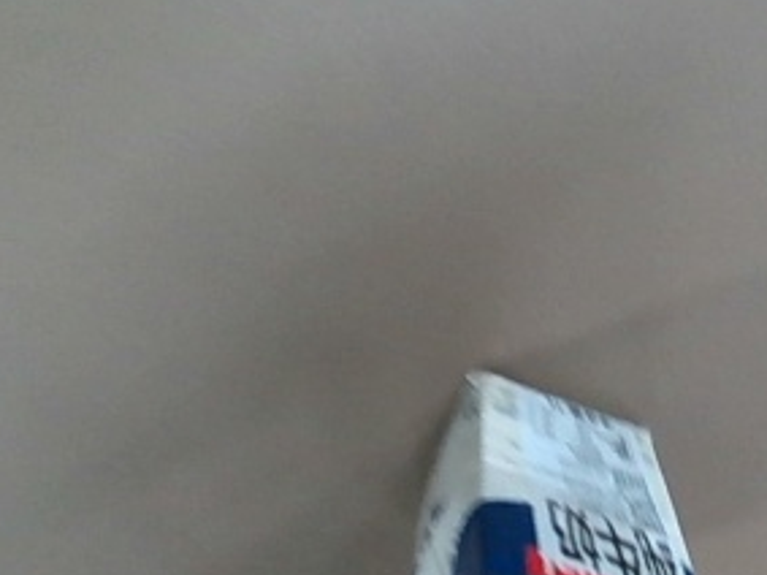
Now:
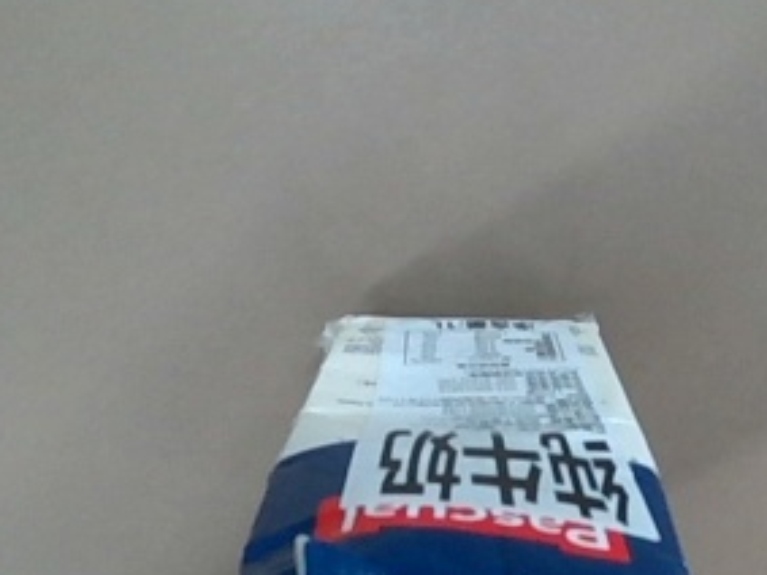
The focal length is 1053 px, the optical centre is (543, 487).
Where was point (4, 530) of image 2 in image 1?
[158, 501]
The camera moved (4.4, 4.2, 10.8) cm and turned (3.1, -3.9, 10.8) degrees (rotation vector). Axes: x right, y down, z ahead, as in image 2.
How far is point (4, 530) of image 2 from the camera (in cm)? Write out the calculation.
Match in image 1: (158, 501)
Lens distortion: small
Without the rotation = (158, 501) rotated by (-3.1, 3.9, -10.8) degrees = (250, 621)
Parallax in x = 250 − 4 = 246 px
Pixels from centre = 250 − 543 = -293 px
Depth = (focal length × move right − pixels from centre × move ahead) ÷ parallax = (1053 × 4.4 − (-293) × 10.8) ÷ 246 = (4633.2 − (-3164.4)) ÷ 246 = 7797.6 ÷ 246 = 31.7 cm
